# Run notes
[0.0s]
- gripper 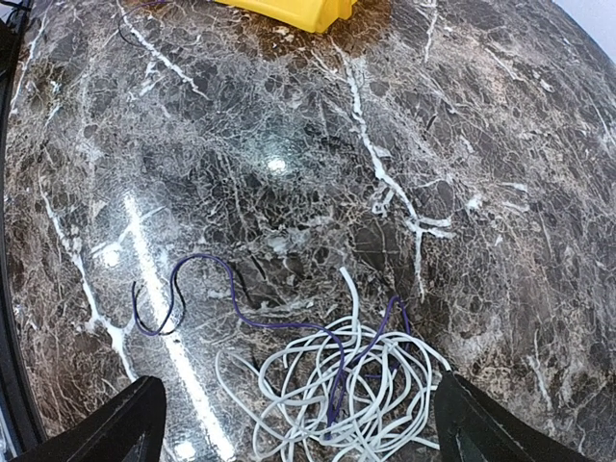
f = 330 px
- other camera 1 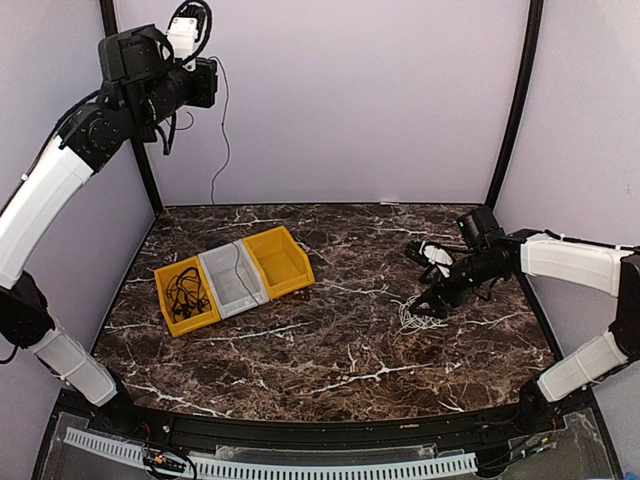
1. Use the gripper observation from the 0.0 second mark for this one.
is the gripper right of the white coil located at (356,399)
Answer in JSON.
{"result": false}
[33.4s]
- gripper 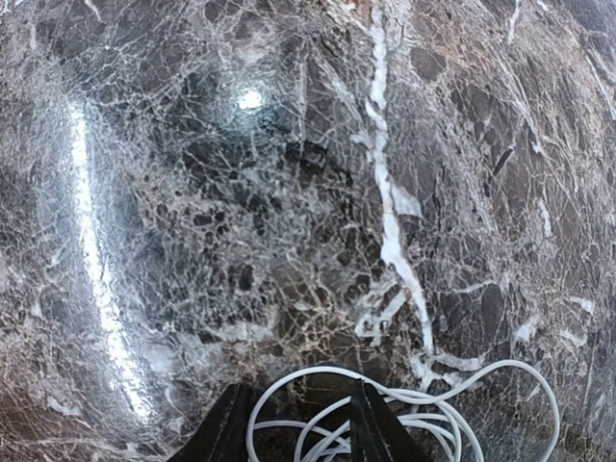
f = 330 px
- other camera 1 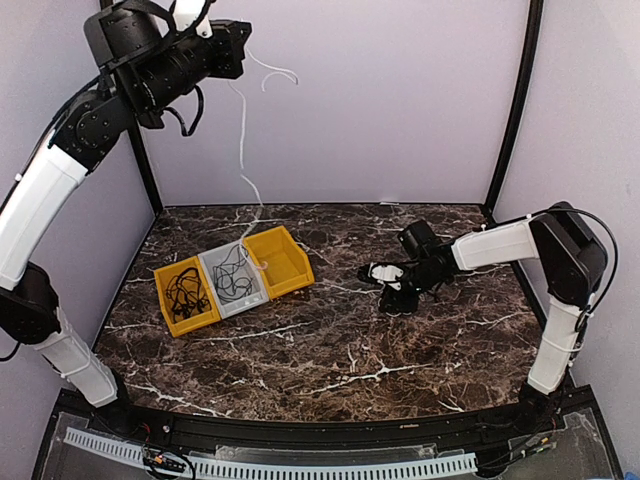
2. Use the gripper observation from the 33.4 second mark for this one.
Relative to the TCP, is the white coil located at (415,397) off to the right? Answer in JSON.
{"result": true}
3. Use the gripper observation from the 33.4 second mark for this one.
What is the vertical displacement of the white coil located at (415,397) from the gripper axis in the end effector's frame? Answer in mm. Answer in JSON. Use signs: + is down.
{"down_mm": 9}
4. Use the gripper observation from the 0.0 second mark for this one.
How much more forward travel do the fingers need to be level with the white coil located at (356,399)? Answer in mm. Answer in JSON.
{"result_mm": 55}
